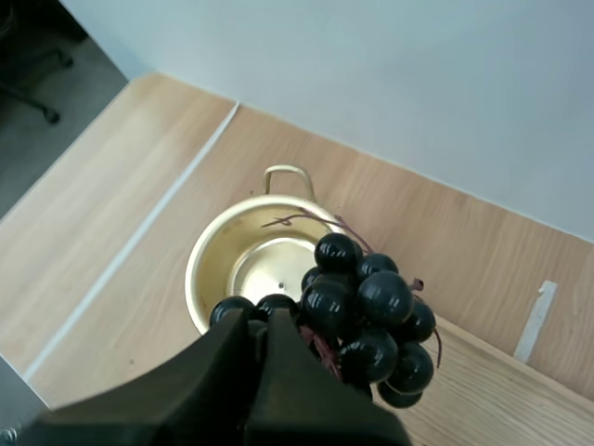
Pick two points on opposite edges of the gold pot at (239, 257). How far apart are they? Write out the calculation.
Actual span ≈ 16.2 cm
Edge pixels: (192, 320), (316, 203)
Apparent span = sqrt((316 - 192)^2 + (320 - 203)^2) = 170 px
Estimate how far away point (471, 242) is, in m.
0.386
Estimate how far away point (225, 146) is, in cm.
51.0
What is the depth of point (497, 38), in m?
0.240
